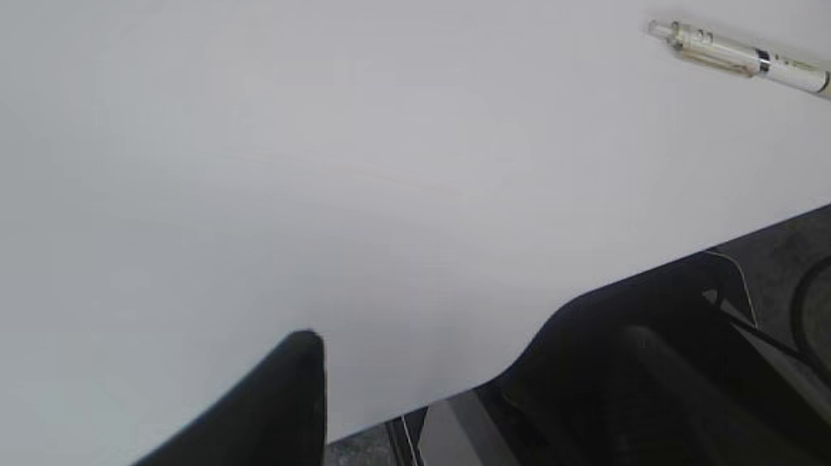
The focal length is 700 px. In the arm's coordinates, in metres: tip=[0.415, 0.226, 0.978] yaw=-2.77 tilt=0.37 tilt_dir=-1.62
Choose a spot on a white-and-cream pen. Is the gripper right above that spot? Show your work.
White-and-cream pen: at (776, 70)
Spot straight below the gripper: (393, 248)
Offset right in the picture ≈ 0.190 m
Offset up in the picture ≈ 0.089 m
Picture right, in the arm's axes = (cos(yaw), sin(yaw)) = (cos(-2.77), sin(-2.77)) = (-0.932, -0.363)
Picture up, in the arm's axes = (-sin(yaw), cos(yaw)) = (0.363, -0.932)
Move = offset right · picture right + offset up · picture up = 0.190 · (-0.932, -0.363) + 0.089 · (0.363, -0.932) = (-0.145, -0.152) m
Target = tip + move = (0.415, 0.226) + (-0.145, -0.152) = (0.270, 0.074) m
Length of the move = √((-0.145)² + (-0.152)²) = 0.210 m
Lined up (within 0.02 m)? 0.210 ≥ 0.02, so no
